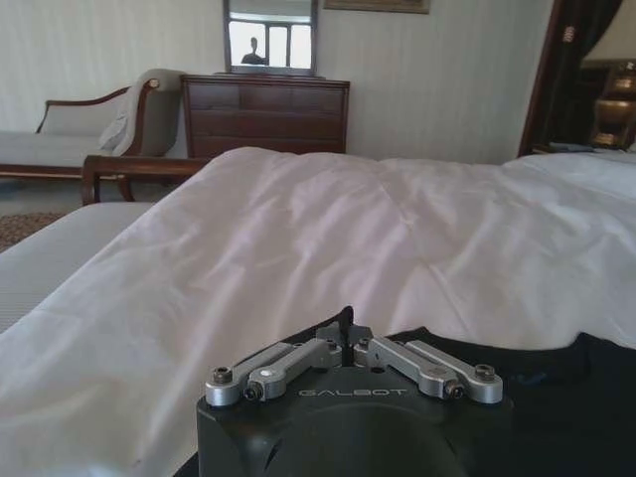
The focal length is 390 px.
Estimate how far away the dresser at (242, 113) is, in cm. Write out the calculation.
Real size ≈ 114.1 cm
Edges: (185, 116), (347, 110)
Size in the image = √((347 − 185)² + (116 − 110)²) = 162 px
Distance from the camera = focal length × real size ÷ size in the image = 390 × 114.1 ÷ 162 = 274.7 cm
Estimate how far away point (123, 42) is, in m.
2.990
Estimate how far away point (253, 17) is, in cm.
292.8
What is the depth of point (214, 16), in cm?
294.1
